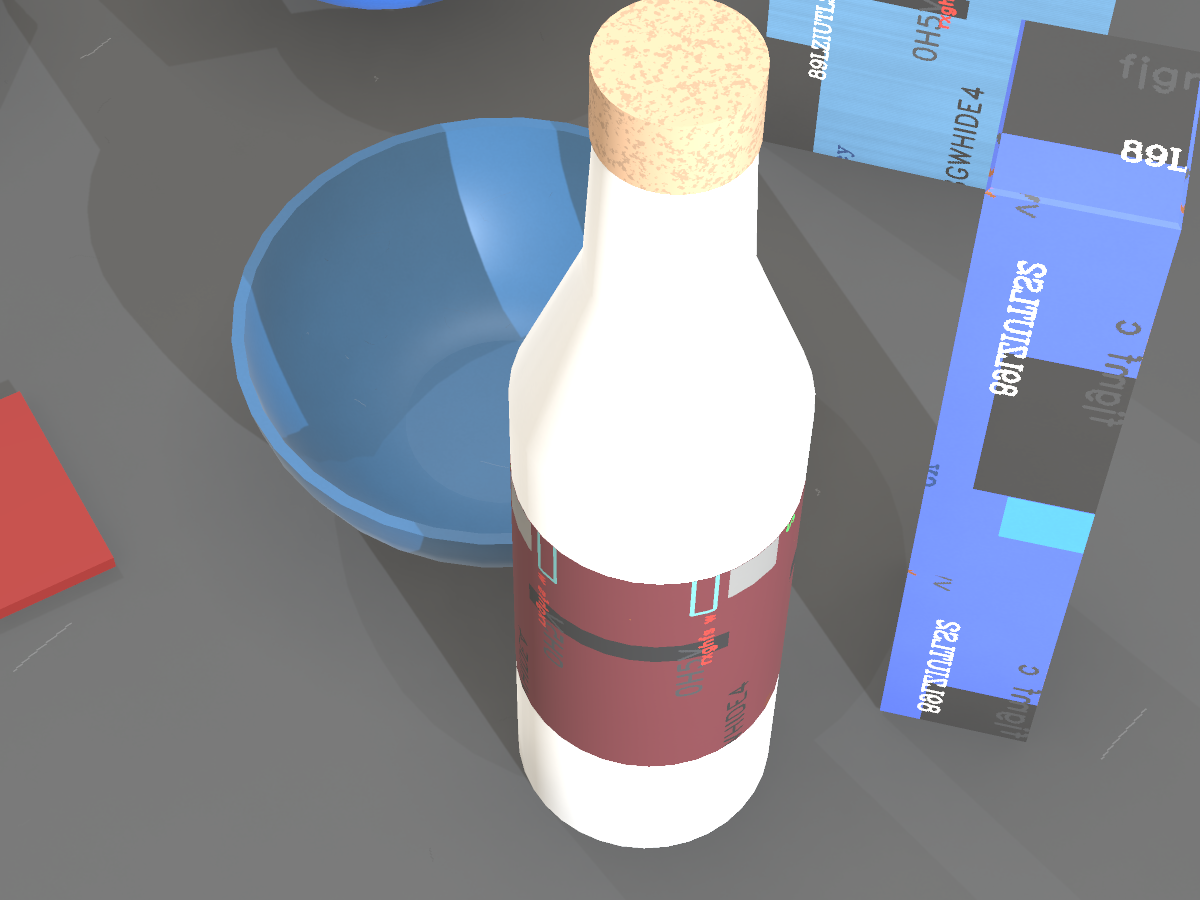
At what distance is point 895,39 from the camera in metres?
0.683

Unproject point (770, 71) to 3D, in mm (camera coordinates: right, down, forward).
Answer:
(46, -103, 705)

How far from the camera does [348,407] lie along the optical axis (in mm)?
664

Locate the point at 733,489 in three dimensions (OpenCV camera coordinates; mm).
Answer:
(25, 7, 490)

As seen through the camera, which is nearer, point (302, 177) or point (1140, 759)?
point (1140, 759)

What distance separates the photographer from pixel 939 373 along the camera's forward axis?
683mm

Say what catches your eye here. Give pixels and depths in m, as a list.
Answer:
- box [1042, 366]: 0.504 m

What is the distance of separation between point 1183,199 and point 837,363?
0.729 feet

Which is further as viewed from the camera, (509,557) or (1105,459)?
(509,557)

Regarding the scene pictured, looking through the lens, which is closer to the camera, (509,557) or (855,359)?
(509,557)

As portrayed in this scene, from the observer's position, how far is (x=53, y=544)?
0.644 meters

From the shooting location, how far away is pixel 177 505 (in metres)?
0.656

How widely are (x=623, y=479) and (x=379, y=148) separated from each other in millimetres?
206

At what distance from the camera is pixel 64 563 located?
641mm

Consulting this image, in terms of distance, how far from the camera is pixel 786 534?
0.520m

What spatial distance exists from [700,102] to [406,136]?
0.251m

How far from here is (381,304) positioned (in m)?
0.678

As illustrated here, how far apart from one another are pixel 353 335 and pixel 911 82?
0.164m
